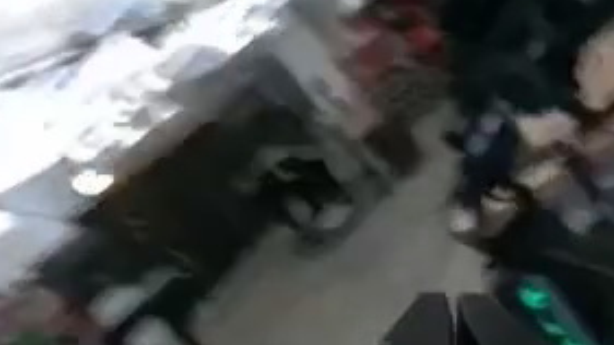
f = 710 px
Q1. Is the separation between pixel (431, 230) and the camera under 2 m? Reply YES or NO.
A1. NO

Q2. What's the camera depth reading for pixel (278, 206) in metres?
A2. 5.70

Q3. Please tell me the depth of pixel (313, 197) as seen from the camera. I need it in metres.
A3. 5.79

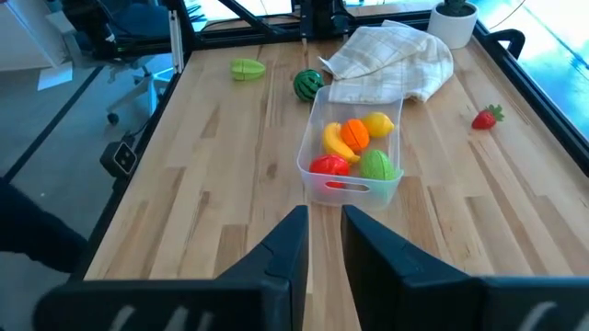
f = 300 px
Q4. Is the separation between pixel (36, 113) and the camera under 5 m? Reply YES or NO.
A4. YES

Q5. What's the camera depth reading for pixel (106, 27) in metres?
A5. 0.78

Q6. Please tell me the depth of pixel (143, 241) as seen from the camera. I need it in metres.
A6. 0.43

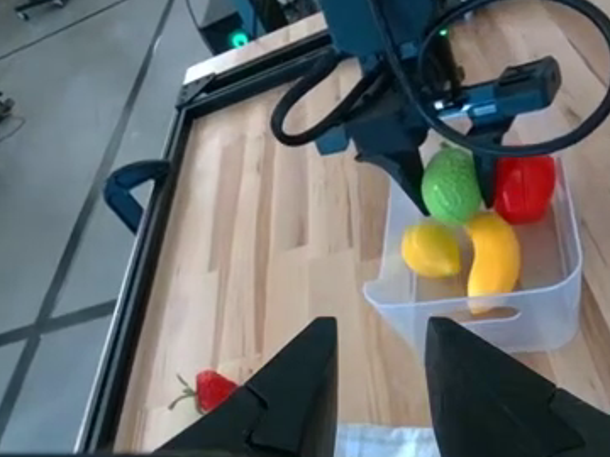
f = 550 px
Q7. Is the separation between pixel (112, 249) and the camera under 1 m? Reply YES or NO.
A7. NO

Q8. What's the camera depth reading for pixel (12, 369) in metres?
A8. 2.24

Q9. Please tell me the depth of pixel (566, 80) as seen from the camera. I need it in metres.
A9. 0.55

